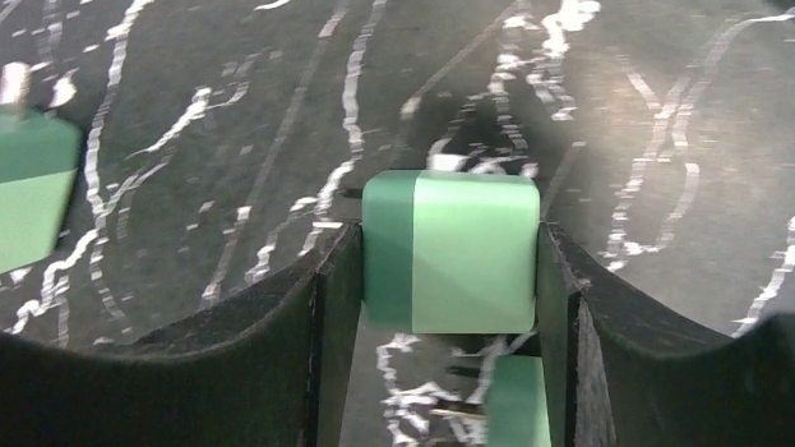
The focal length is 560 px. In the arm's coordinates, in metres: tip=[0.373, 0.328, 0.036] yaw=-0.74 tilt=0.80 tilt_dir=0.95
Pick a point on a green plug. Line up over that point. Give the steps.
Green plug: pixel (7, 146)
Spot straight below the gripper: (450, 235)
Error right in the picture ≈ -0.120 m
Error up in the picture ≈ 0.025 m
Picture right, in the arm's axes = (cos(yaw), sin(yaw)) = (cos(-0.74), sin(-0.74)) = (0.738, -0.674)
Picture up, in the arm's axes = (-sin(yaw), cos(yaw)) = (0.674, 0.738)
Move = error right · picture right + error up · picture up = -0.120 · (0.738, -0.674) + 0.025 · (0.674, 0.738) = (-0.072, 0.099) m
Target = tip + move = (0.373, 0.328) + (-0.072, 0.099) = (0.301, 0.427) m
Distance to move = √((-0.072)² + 0.099²) = 0.122 m
Lined up already (within 0.02 m)? 0.122 ≥ 0.02, so no
